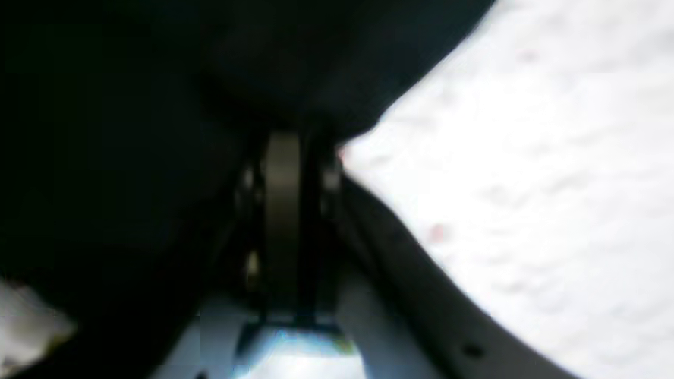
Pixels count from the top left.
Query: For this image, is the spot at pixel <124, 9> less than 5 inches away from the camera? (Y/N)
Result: N
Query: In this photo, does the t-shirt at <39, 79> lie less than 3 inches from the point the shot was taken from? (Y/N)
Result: N
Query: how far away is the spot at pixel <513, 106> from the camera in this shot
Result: Close to 8.6 inches.
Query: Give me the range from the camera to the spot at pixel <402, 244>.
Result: About 3.2 inches from the camera.
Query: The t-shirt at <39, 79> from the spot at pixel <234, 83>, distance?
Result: I'd say 2.9 inches.
